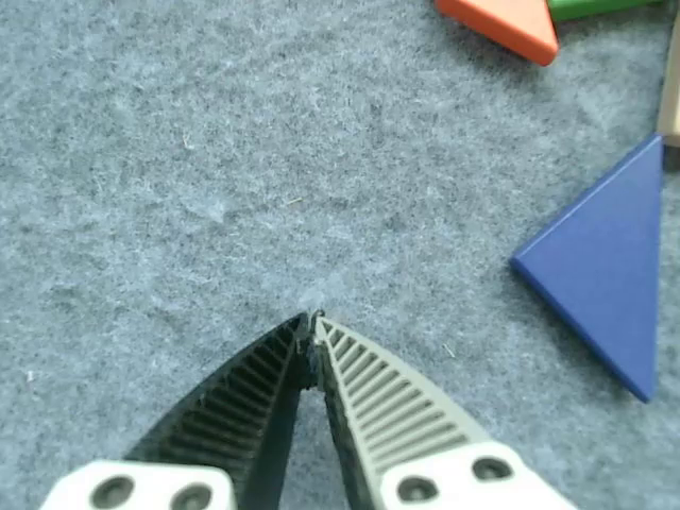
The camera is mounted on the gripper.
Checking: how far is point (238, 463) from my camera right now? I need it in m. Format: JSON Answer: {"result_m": 0.082}
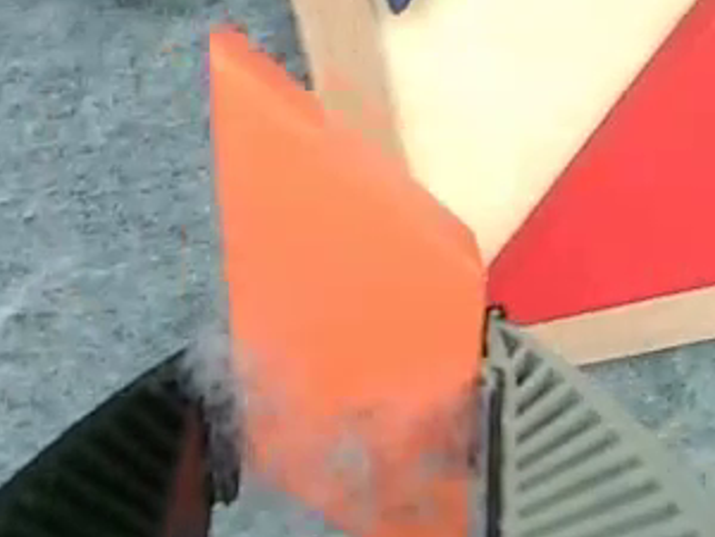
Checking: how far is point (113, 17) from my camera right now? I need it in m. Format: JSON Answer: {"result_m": 0.150}
